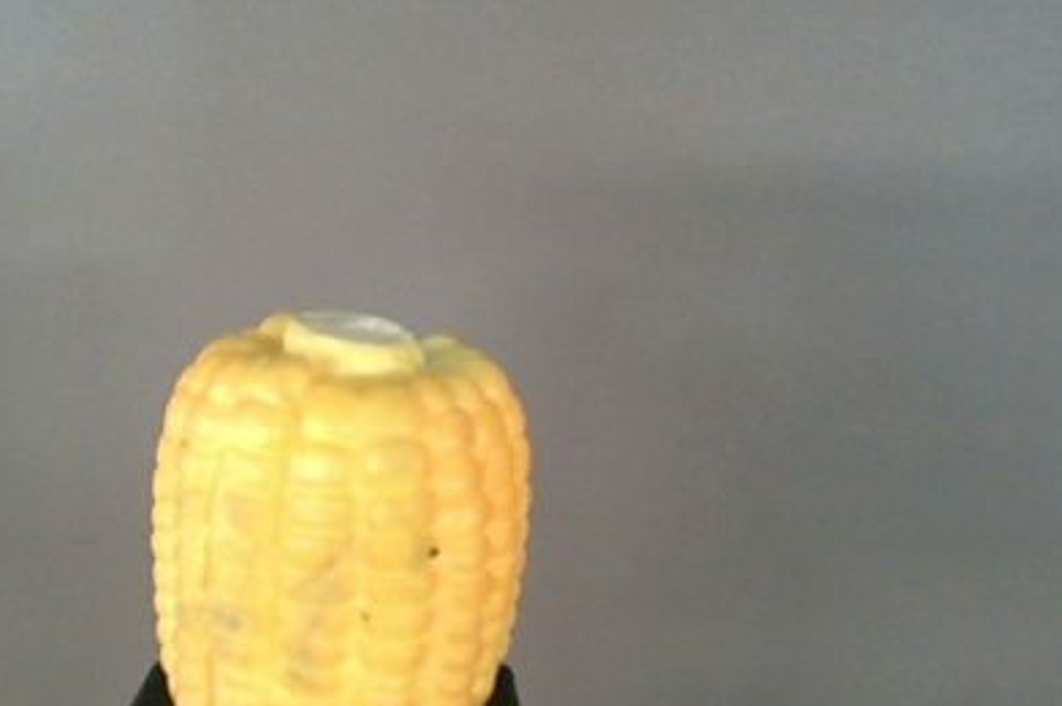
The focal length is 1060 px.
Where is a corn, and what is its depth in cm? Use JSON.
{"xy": [340, 490], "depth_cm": 11.9}
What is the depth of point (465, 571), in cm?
12.5
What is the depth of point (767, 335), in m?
0.330
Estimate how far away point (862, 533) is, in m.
0.346
